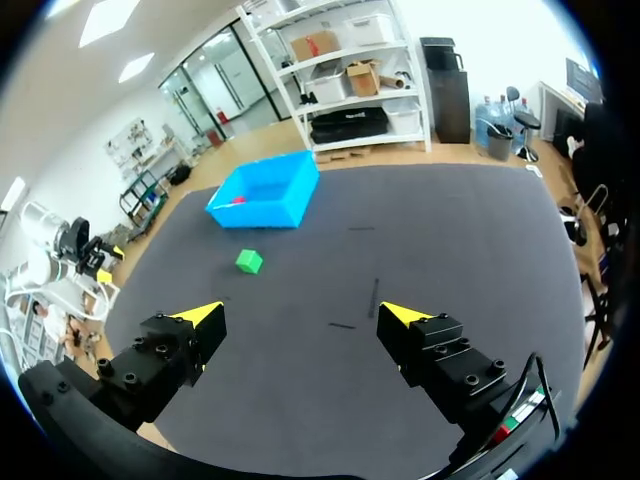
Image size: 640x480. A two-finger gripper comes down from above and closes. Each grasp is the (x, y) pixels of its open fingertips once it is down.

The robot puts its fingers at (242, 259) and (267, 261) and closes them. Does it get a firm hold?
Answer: Yes

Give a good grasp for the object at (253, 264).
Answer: [[247, 284], [256, 247]]

